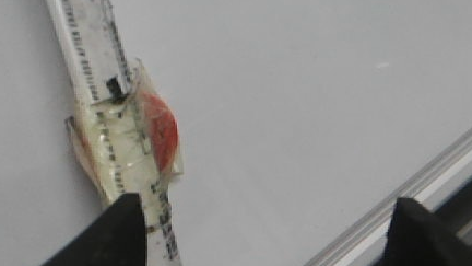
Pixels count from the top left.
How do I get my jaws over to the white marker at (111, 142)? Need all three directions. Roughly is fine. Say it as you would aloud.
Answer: Four centimetres left / zero centimetres up / four centimetres forward
